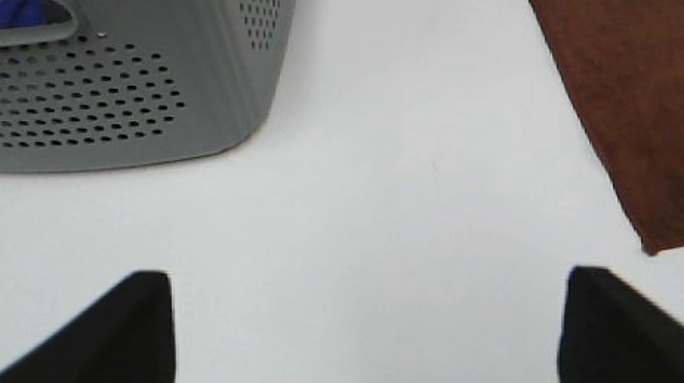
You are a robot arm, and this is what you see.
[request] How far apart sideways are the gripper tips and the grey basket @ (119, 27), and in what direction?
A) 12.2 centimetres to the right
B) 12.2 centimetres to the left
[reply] B) 12.2 centimetres to the left
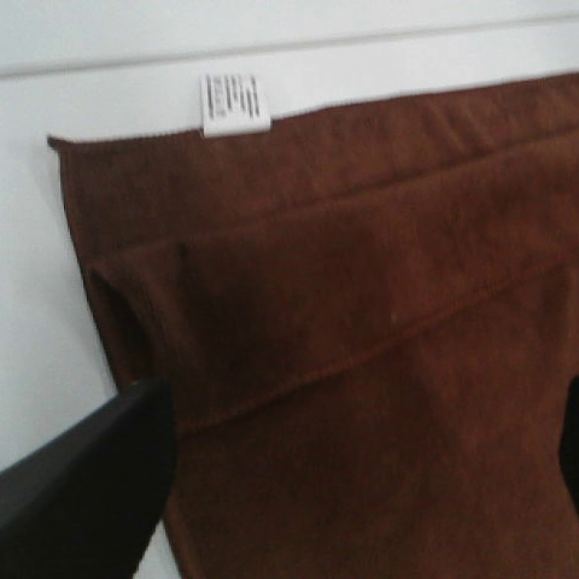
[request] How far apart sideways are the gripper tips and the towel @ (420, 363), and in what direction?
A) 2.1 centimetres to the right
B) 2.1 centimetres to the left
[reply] A) 2.1 centimetres to the right
